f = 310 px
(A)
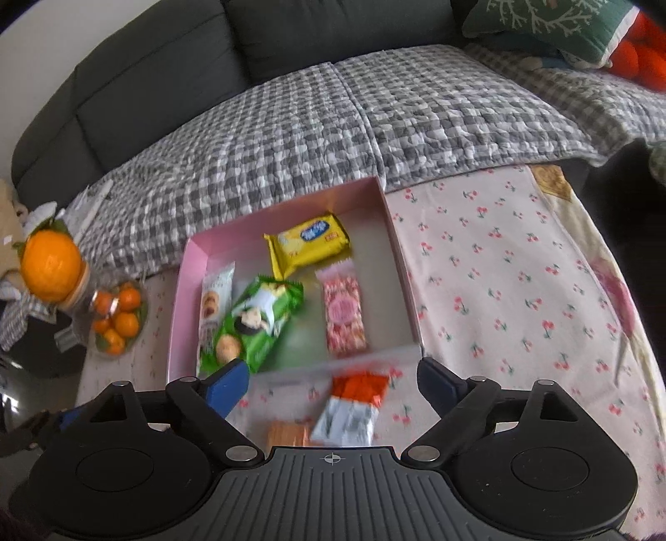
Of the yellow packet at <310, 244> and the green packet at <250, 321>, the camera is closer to the green packet.
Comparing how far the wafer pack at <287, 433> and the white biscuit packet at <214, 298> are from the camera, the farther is the white biscuit packet.
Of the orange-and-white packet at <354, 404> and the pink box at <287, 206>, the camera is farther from the pink box.
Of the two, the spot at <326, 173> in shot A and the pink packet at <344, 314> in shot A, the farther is the spot at <326, 173> in shot A.
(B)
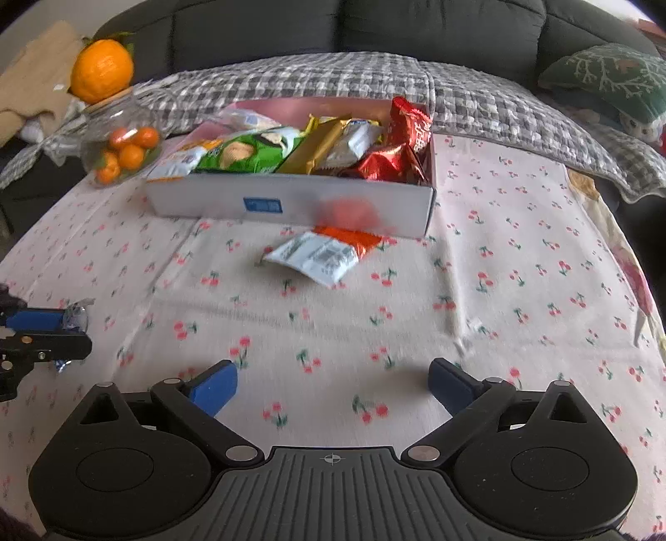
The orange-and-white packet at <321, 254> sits 188 millimeters from the camera.
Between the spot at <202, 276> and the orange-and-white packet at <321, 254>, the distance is 84 millimeters.
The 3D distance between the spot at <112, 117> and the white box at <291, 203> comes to 328 millimeters.
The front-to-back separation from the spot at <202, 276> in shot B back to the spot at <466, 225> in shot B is 32 millimeters.
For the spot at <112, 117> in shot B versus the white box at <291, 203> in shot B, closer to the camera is the white box at <291, 203> in shot B.
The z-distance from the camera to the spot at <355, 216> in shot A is 351 millimeters.
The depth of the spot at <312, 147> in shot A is 371 millimeters.
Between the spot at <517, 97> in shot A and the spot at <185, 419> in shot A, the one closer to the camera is the spot at <185, 419> in shot A.
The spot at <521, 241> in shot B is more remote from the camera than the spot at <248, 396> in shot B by 78 millimeters.
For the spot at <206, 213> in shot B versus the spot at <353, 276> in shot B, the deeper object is the spot at <206, 213> in shot B.
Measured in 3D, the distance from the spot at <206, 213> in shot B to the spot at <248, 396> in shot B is 171 millimeters.
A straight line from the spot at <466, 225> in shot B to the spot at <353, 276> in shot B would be 112 millimeters long.
